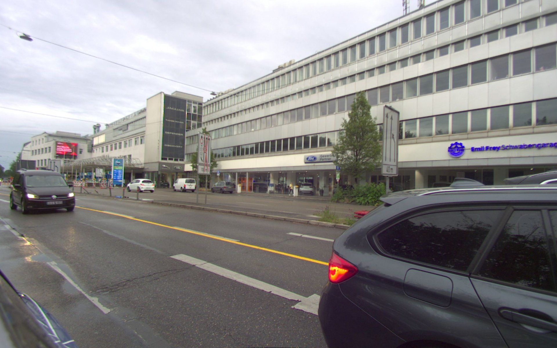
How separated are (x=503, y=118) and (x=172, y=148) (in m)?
54.3

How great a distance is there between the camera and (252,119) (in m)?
43.3

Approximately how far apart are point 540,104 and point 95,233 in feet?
93.5

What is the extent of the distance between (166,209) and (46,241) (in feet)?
24.4

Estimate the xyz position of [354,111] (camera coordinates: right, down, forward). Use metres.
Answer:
(7.09, -5.27, 25.38)

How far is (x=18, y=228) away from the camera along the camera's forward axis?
28.2 ft

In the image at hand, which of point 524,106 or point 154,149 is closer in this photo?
point 524,106

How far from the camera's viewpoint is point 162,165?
58.5m

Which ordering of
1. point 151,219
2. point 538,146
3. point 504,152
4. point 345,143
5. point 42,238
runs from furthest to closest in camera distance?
point 345,143 > point 504,152 > point 538,146 > point 151,219 > point 42,238

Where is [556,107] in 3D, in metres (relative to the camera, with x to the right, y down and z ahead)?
(19.17, -4.34, 19.63)

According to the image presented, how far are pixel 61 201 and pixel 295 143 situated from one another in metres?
26.9

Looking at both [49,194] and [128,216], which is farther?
[49,194]

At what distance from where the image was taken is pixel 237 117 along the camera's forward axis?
54187mm

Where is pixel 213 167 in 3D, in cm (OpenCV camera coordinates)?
(-330, -29, 1567)

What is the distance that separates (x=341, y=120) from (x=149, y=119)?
154 feet

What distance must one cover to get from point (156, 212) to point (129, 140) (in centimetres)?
6869

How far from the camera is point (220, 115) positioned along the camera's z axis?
58.4 meters

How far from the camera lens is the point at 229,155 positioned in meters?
54.8

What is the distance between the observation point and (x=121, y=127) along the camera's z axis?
77.2 m

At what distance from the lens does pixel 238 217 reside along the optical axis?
10899 mm

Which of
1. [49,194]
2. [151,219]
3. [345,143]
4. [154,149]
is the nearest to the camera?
[151,219]

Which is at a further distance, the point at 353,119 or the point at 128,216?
the point at 353,119

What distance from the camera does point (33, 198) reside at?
1189 cm
